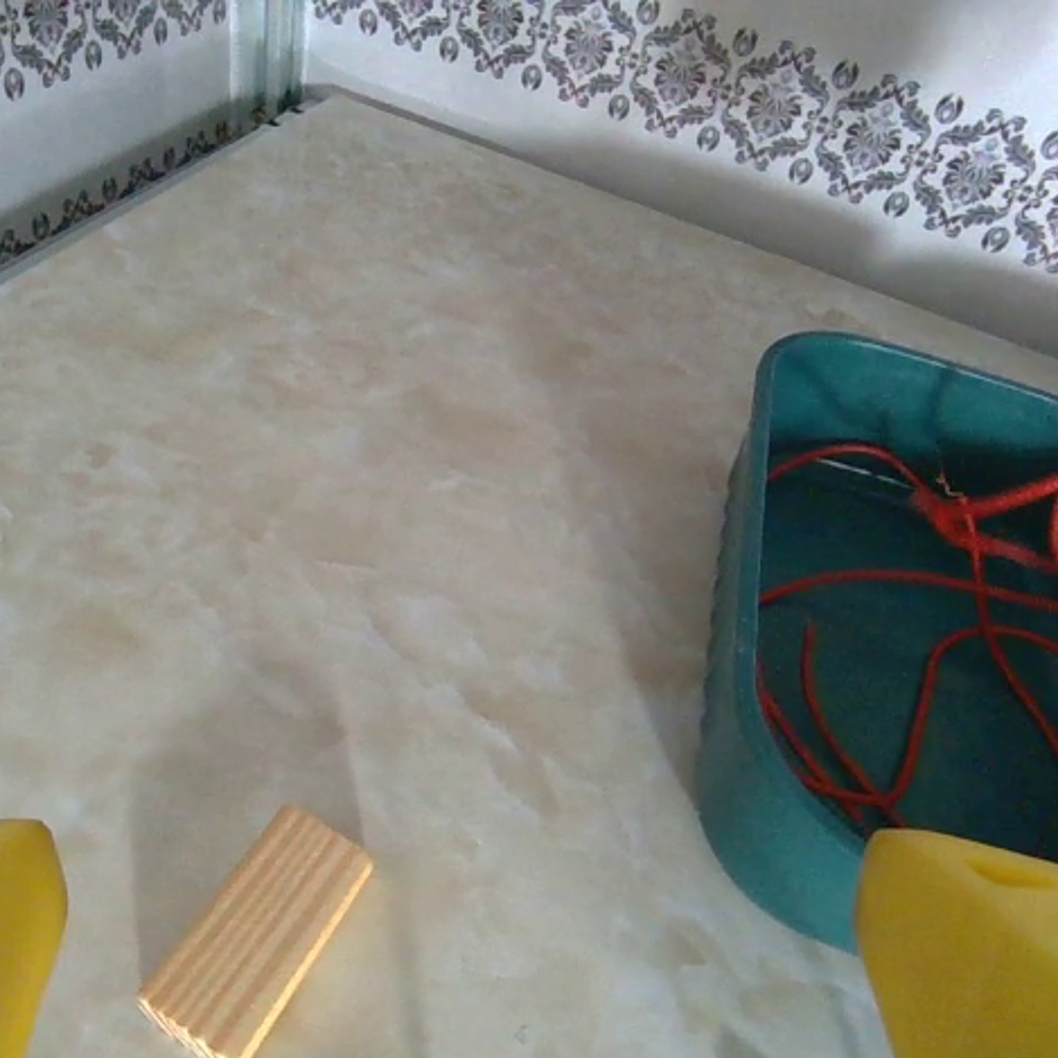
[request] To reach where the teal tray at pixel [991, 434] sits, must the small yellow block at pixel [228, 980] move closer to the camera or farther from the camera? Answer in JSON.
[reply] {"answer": "farther"}
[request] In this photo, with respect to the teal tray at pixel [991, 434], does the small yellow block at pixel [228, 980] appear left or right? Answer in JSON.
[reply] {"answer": "left"}
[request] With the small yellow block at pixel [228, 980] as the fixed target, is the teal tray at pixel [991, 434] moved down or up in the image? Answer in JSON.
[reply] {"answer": "down"}
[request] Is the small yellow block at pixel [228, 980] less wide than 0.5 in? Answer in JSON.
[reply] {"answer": false}
